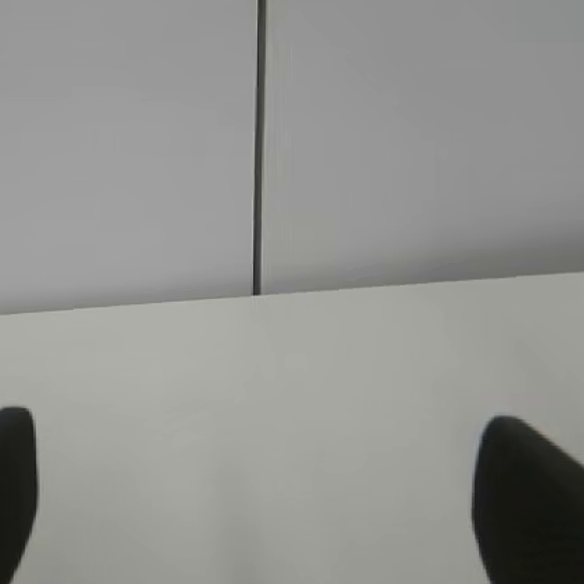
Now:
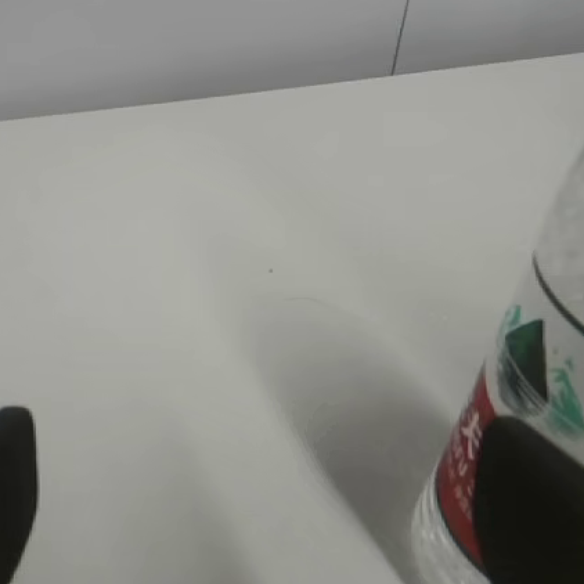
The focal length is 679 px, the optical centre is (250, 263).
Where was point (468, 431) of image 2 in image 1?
out of view
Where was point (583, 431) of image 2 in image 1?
out of view
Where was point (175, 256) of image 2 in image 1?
[431, 437]
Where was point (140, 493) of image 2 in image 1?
out of view
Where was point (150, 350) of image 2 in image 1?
[410, 527]
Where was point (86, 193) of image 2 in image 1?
[355, 365]
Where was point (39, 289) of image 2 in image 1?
[320, 454]
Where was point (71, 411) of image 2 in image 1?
[348, 572]
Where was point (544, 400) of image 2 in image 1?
out of view
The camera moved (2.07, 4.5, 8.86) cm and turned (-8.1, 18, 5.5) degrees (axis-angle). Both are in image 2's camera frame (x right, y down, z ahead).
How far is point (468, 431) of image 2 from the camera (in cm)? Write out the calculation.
Same point in image 1: out of view, so can't triangulate
Depth ≈ 19.2 cm
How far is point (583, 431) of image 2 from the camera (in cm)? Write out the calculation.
Same point in image 1: out of view, so can't triangulate
Depth ≈ 15.1 cm
